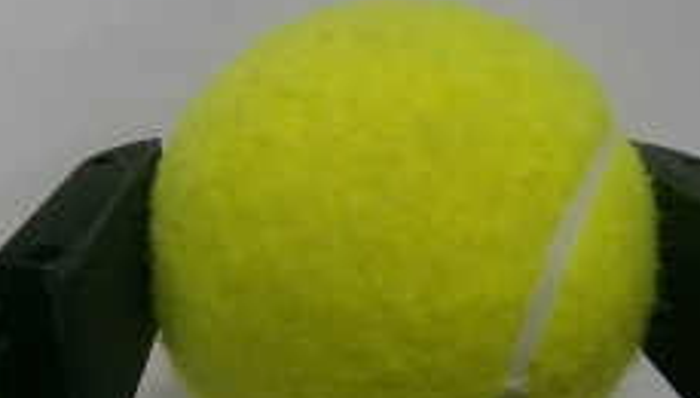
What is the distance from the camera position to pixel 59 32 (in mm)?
177

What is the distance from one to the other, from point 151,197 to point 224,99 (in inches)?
0.82

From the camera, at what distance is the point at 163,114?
0.170 metres

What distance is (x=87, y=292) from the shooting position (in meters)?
0.077

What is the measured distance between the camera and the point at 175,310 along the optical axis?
8.8 centimetres

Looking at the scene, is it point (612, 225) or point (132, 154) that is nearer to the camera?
point (612, 225)

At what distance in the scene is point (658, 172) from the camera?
96 millimetres

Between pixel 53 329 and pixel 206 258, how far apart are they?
0.019 meters

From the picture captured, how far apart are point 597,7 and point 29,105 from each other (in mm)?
161

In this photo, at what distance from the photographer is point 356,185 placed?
0.076 meters

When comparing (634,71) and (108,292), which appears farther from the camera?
(634,71)

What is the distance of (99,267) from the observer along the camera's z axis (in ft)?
0.265

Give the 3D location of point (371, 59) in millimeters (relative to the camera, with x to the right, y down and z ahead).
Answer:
(3, -17, 83)

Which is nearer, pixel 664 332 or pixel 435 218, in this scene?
pixel 435 218

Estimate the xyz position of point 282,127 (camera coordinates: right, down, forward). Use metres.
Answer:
(-0.008, -0.009, 0.081)

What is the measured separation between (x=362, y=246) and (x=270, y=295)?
0.013 m

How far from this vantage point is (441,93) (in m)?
0.079

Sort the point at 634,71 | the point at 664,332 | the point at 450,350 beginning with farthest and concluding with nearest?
the point at 634,71, the point at 664,332, the point at 450,350

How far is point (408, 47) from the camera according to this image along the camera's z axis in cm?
8.3

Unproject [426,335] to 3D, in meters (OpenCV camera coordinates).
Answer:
(0.008, 0.015, 0.073)

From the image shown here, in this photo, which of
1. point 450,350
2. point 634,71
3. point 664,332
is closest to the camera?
point 450,350

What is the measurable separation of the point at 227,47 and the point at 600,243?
12.9 cm

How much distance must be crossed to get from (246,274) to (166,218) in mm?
18
